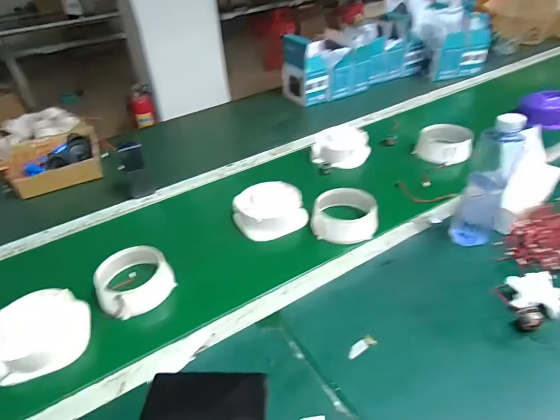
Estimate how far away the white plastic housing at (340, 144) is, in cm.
96.9
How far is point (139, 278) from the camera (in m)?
0.617
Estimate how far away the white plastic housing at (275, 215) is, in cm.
77.7
